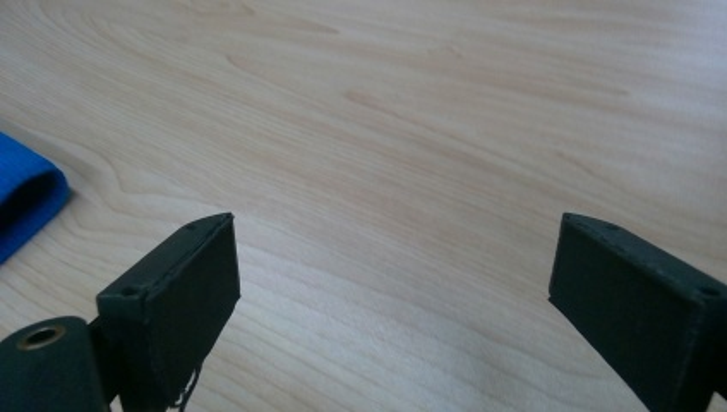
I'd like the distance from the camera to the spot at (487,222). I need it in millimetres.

163mm from the camera.

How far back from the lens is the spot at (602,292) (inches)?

Looks like 3.1in.

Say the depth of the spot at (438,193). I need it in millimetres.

Around 173mm.

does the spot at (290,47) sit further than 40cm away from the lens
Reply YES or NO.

NO

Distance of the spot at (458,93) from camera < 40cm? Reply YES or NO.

YES

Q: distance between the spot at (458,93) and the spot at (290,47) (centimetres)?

It's about 11.5cm.

